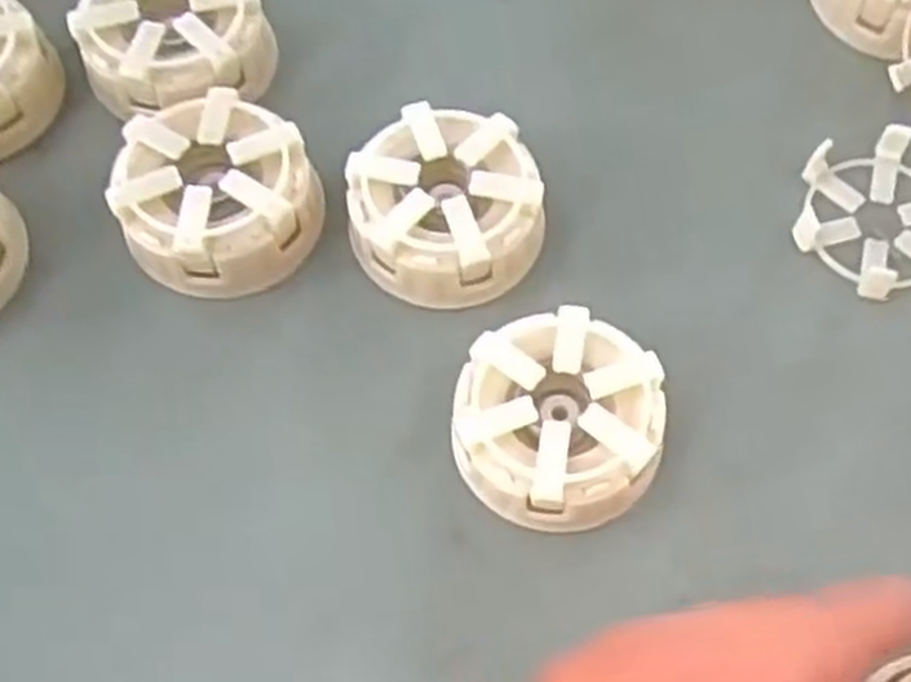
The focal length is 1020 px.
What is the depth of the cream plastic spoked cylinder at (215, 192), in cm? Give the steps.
Opposite edges: (105, 192), (323, 192)
Actual span ≈ 6.9 cm
Span in the image = 323 - 105 = 218 px
Distance = focal length × actual span / span in the image = 1020 × 6.9 / 218 = 32.3 cm
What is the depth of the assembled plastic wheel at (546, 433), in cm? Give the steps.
Opposite edges: (561, 305), (561, 533)
Actual span ≈ 6.8 cm
Span in the image = 533 - 305 = 228 px
Distance = focal length × actual span / span in the image = 1020 × 6.8 / 228 = 30.4 cm
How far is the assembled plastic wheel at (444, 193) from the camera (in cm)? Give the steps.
Opposite edges: (427, 102), (427, 308)
Actual span ≈ 6.6 cm
Span in the image = 308 - 102 = 206 px
Distance = focal length × actual span / span in the image = 1020 × 6.6 / 206 = 32.7 cm
